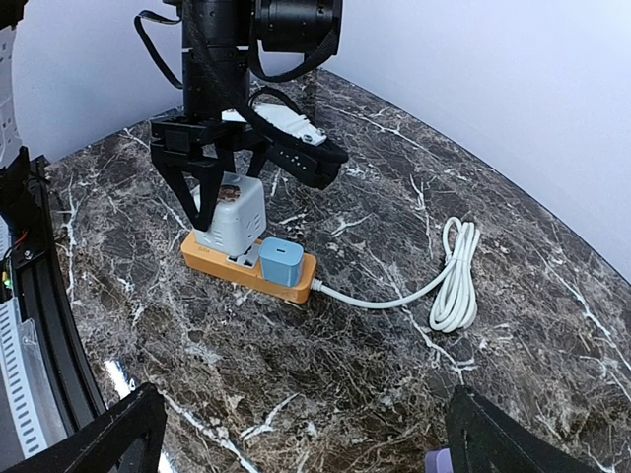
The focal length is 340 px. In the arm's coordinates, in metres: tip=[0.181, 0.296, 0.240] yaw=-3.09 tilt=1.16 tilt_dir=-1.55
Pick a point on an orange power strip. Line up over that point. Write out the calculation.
Orange power strip: pixel (200, 258)
Going straight down, the gripper lands at: (294, 457)
Gap right in the picture ~ -0.113 m
Gap up in the picture ~ 0.206 m
Picture right, in the arm's axes = (cos(yaw), sin(yaw)) = (cos(-3.09), sin(-3.09)) = (-0.999, -0.052)
Picture up, in the arm's axes = (-sin(yaw), cos(yaw)) = (0.052, -0.999)
Move = gap right * picture right + gap up * picture up = -0.113 * (-0.999, -0.052) + 0.206 * (0.052, -0.999) = (0.124, -0.200) m
New position = tip + move = (0.181, 0.296) + (0.124, -0.200) = (0.305, 0.096) m
Length of the move = sqrt(0.124**2 + (-0.200)**2) = 0.235 m
Lined up already (within 0.02 m)? 0.235 >= 0.02, so no
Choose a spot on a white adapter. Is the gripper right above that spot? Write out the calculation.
White adapter: pixel (240, 222)
Going straight down, the gripper lands at: (294, 457)
Gap right in the picture ~ -0.053 m
Gap up in the picture ~ 0.179 m
Picture right, in the arm's axes = (cos(yaw), sin(yaw)) = (cos(-3.09), sin(-3.09)) = (-0.999, -0.052)
Picture up, in the arm's axes = (-sin(yaw), cos(yaw)) = (0.052, -0.999)
Move = gap right * picture right + gap up * picture up = -0.053 * (-0.999, -0.052) + 0.179 * (0.052, -0.999) = (0.062, -0.176) m
New position = tip + move = (0.181, 0.296) + (0.062, -0.176) = (0.243, 0.120) m
Length of the move = sqrt(0.062**2 + (-0.176)**2) = 0.187 m
Lined up (within 0.02 m)? 0.187 >= 0.02, so no
